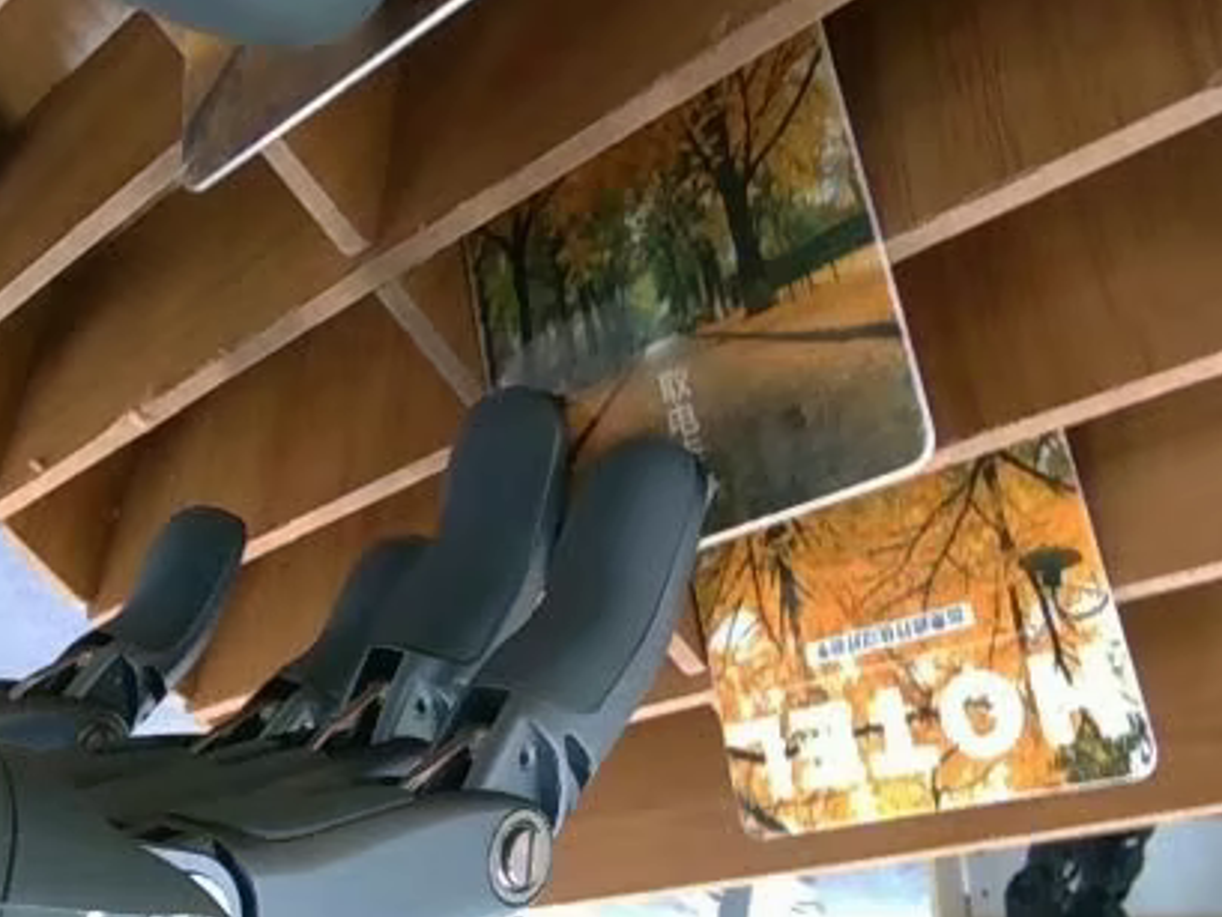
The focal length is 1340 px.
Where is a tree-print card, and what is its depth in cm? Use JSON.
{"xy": [921, 670], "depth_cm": 15.3}
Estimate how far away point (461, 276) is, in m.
0.162
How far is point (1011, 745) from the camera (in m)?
0.145
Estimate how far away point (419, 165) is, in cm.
15.0
